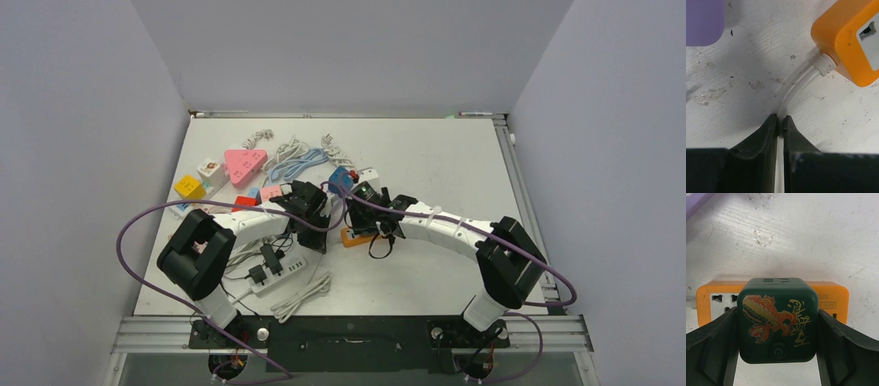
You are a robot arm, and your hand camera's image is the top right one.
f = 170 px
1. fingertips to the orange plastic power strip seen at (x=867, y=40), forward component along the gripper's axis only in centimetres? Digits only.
0.8
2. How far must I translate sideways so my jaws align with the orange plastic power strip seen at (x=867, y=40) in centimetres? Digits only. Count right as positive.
+5.1
